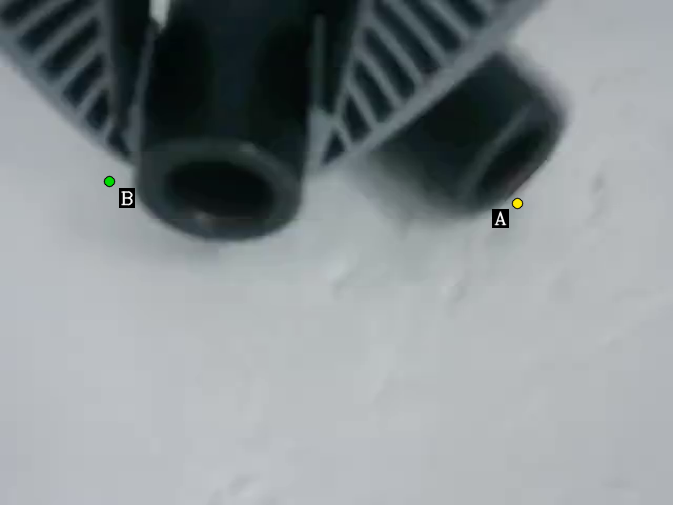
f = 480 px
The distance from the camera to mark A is 14 cm.
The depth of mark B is 13 cm.
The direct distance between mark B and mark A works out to 11 cm.
